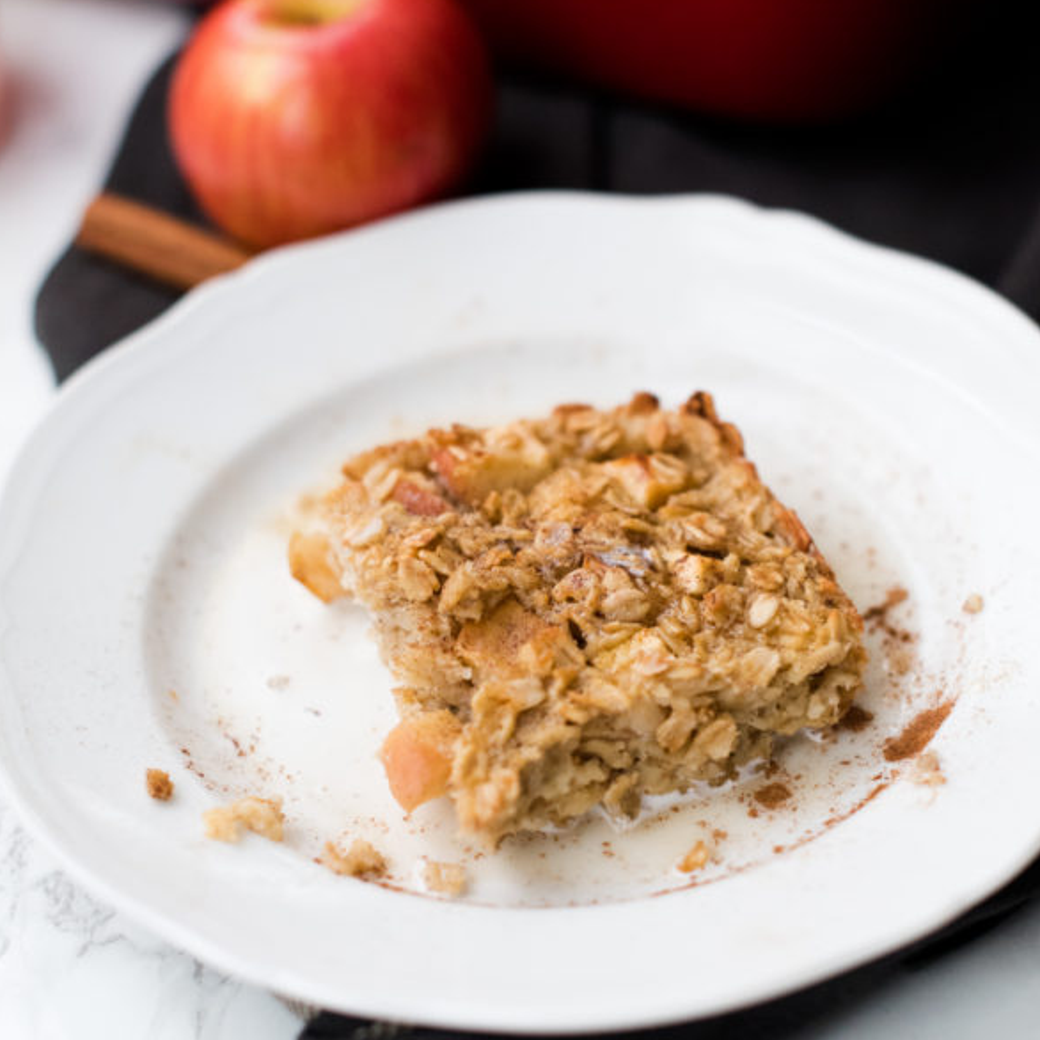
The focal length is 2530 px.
* **the diced apple piece seen at [488, 469] real-world length:** 0.020 m
* **the cinnamon stick seen at [155, 242] est. width:** 0.013 m
* **farthest of the diced apple piece seen at [488, 469] and the cinnamon stick seen at [155, 242]:** the cinnamon stick
